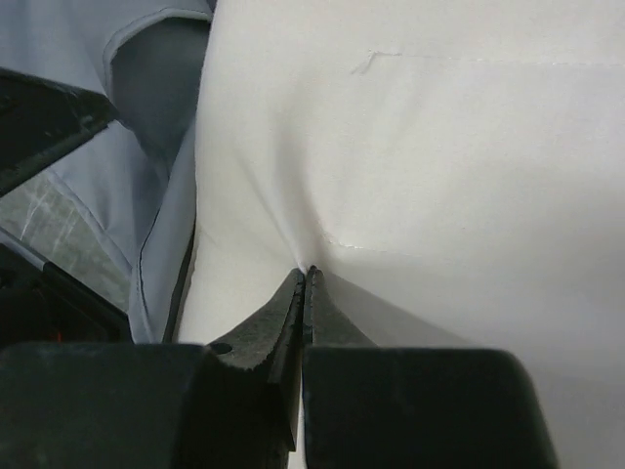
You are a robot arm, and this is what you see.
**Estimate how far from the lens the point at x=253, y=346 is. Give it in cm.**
7.7

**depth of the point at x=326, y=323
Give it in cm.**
9.2

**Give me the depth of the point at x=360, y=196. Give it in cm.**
16.8

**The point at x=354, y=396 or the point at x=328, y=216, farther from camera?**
point at x=328, y=216

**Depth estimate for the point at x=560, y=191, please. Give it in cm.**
14.1

